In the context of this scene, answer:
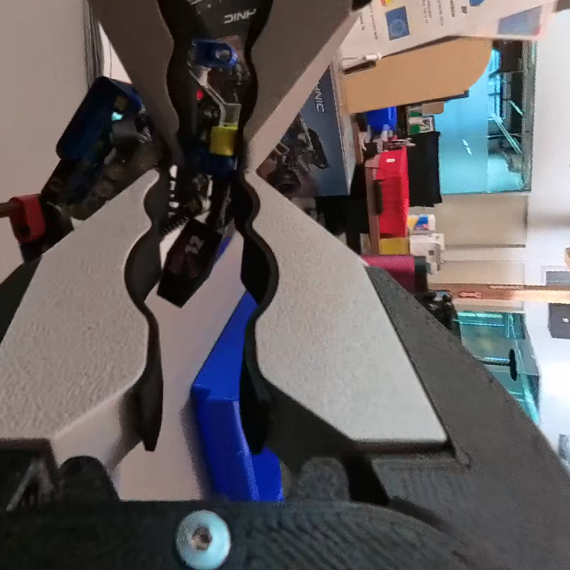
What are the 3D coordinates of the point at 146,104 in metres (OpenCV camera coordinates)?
(-0.041, -0.054, 0.127)

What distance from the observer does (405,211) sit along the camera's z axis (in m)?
2.017

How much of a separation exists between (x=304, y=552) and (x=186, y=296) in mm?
98

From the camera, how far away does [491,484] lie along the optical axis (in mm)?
69

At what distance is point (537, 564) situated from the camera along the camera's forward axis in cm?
6.2

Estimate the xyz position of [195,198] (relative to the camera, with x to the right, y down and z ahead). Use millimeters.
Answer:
(-30, -29, 147)

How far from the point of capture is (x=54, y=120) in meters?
0.268

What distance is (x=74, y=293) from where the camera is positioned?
0.082 metres

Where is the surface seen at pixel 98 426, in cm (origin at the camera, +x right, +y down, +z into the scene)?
(-2.7, 2.0, 6.7)

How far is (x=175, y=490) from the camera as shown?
0.451 meters

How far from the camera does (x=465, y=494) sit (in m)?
0.067

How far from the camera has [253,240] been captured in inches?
3.98

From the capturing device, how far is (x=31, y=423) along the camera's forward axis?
63 mm
